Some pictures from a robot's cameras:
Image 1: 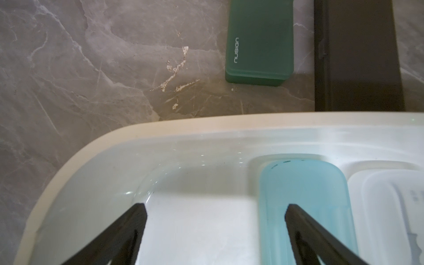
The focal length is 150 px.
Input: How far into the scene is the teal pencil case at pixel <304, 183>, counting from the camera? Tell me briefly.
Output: 0.132 metres or so.
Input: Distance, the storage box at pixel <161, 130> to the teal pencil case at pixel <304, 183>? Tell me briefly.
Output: Estimated: 0.129 metres.
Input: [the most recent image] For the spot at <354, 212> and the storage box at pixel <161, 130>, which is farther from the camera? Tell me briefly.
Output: The spot at <354, 212> is the more distant one.
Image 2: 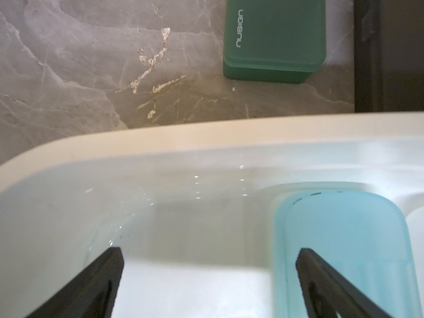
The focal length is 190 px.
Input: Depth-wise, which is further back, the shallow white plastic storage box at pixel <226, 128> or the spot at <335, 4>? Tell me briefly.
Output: The spot at <335, 4> is deeper.
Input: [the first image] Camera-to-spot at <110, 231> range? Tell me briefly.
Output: I'd estimate 0.072 metres.
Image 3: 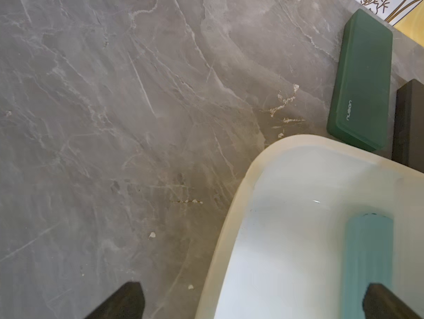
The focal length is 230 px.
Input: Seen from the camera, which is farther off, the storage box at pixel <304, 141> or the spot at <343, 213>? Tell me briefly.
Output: The spot at <343, 213> is further.
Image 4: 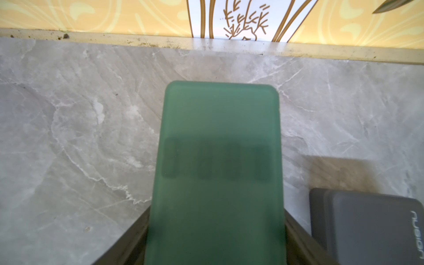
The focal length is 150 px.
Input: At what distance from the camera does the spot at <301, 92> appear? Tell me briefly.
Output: I'd say 0.152 metres.
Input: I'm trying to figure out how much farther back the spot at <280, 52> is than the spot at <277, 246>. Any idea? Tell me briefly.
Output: The spot at <280, 52> is 0.109 metres farther back.
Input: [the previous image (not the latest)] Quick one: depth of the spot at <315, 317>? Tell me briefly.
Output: That's 0.201 metres.
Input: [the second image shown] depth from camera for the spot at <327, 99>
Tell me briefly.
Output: Roughly 0.147 metres from the viewpoint.
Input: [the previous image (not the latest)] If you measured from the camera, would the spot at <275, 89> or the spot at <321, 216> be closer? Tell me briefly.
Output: It's the spot at <321, 216>.
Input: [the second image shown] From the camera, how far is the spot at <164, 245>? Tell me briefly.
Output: Close to 0.131 metres.
